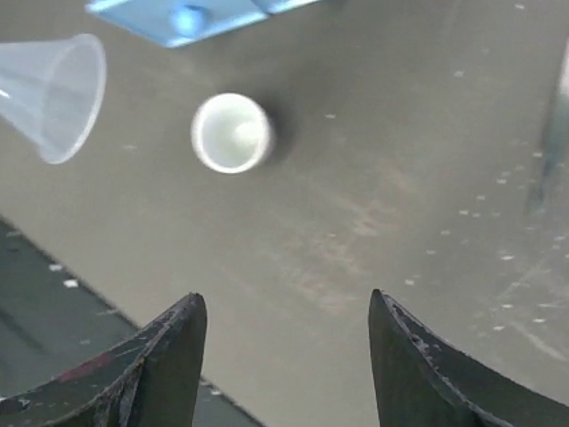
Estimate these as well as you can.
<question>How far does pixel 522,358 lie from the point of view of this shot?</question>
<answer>roughly 0.298 m</answer>
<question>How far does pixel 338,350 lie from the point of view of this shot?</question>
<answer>roughly 0.331 m</answer>
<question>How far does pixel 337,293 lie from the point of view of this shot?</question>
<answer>roughly 0.330 m</answer>
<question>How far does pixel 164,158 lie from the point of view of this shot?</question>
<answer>roughly 0.364 m</answer>
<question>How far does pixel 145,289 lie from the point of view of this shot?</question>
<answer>roughly 0.370 m</answer>
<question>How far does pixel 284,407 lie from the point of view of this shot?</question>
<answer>roughly 0.342 m</answer>
